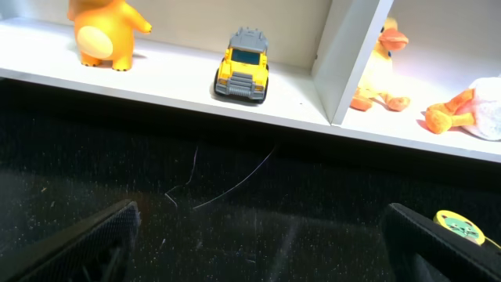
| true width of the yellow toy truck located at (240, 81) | 5.2 cm. |
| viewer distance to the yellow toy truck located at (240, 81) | 28.2 cm. |
